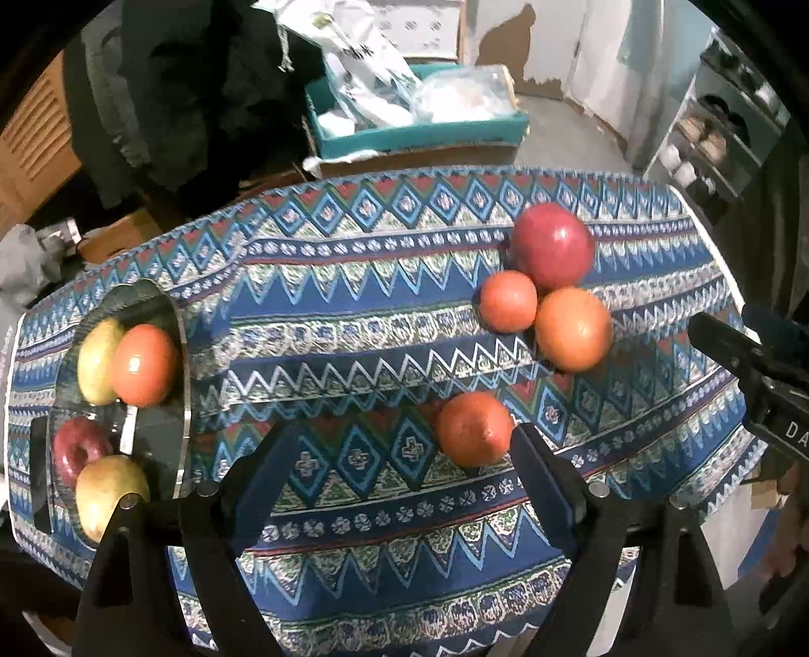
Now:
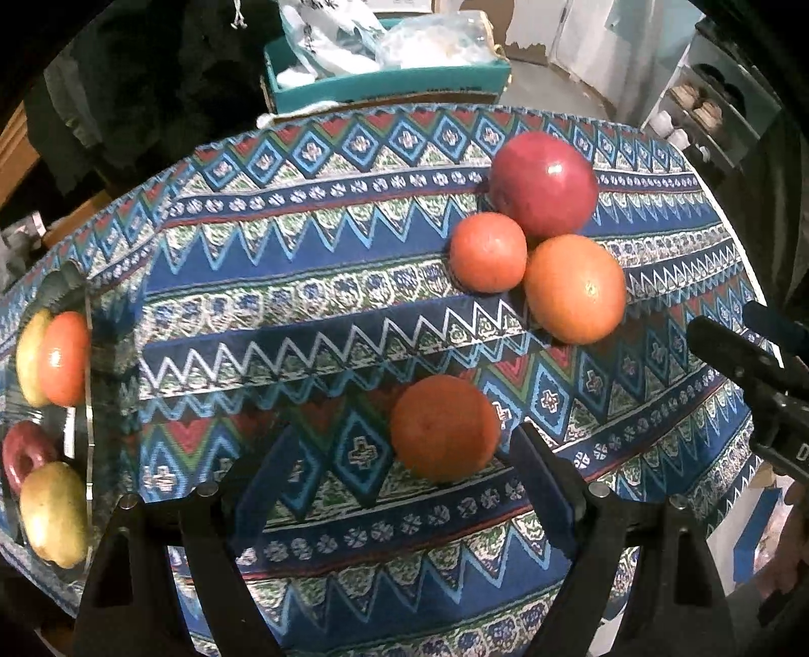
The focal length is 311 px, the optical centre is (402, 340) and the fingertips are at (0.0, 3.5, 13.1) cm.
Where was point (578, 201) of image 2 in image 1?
[578, 260]
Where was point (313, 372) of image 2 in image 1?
[376, 388]
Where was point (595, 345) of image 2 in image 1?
[588, 373]
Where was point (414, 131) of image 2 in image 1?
[450, 193]
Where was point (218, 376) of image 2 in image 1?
[301, 388]
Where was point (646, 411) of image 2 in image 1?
[632, 425]
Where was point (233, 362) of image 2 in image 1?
[313, 377]
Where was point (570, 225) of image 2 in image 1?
[571, 279]
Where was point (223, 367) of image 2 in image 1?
[305, 381]
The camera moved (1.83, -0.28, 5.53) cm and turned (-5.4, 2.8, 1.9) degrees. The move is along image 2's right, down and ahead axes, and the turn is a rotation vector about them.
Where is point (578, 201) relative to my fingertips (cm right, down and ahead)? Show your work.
Match in image 1: (578, 260)
Lens distortion: too large to triangulate
Depth by eye ≈ 14.1 cm
Right of the camera ≈ 9.9 cm
Down from the camera ≈ -7.8 cm
From the fingertips = (right, down, depth) − fingertips = (9.9, -7.8, 14.1) − (0.0, 3.5, 13.1) = (9.9, -11.3, 1.0) cm
Is that point where the fingertips would close? no
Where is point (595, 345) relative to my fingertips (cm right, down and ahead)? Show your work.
Match in image 1: (588, 373)
Lens distortion: too large to triangulate
Depth by eye ≈ 17.4 cm
Right of the camera ≈ 12.5 cm
Down from the camera ≈ 0.3 cm
From the fingertips = (right, down, depth) − fingertips = (12.5, 0.3, 17.4) − (0.0, 3.5, 13.1) = (12.5, -3.2, 4.3) cm
Is that point where the fingertips would close? no
